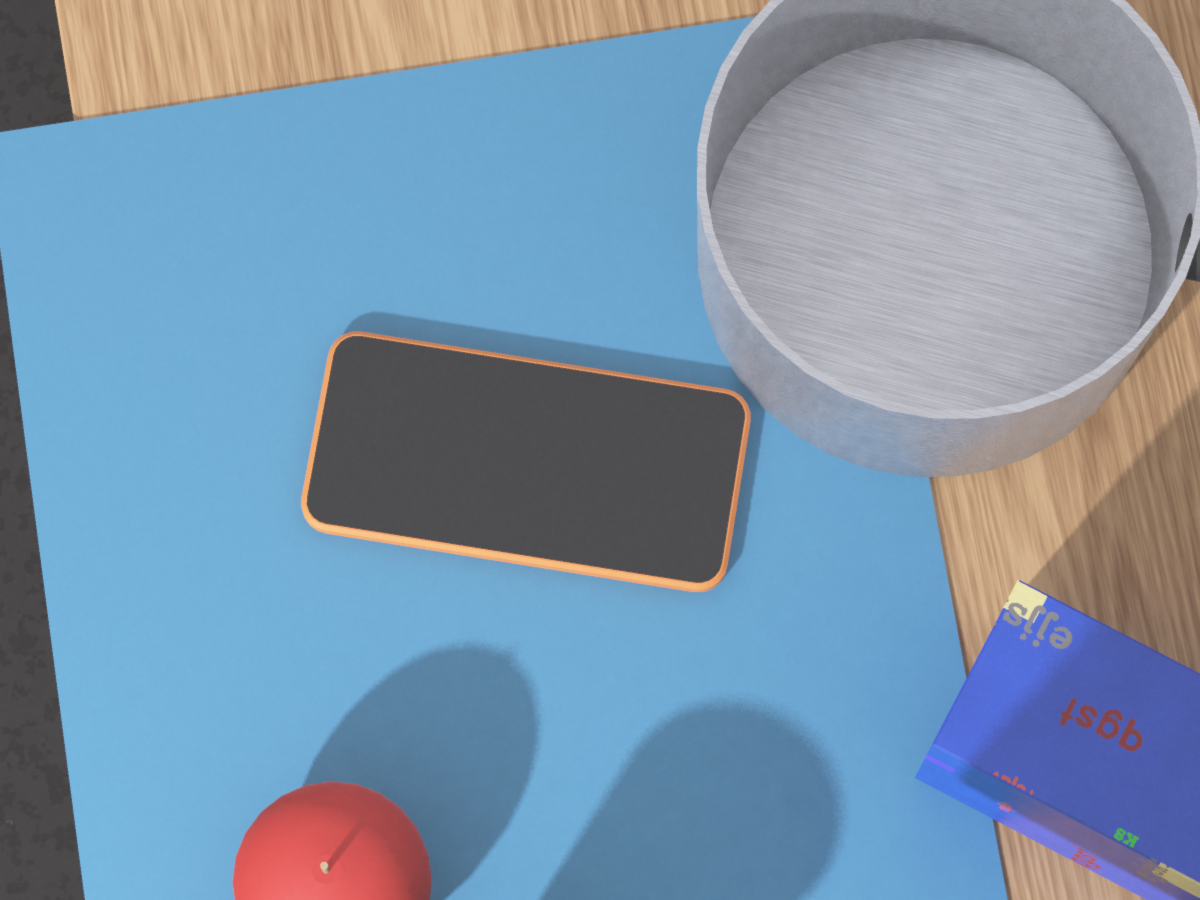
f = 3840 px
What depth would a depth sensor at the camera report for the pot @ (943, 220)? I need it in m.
1.4 m
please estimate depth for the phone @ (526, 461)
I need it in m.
1.3 m
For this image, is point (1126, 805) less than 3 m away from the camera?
Yep
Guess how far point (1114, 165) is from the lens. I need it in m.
1.4 m
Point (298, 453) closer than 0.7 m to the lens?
Nope
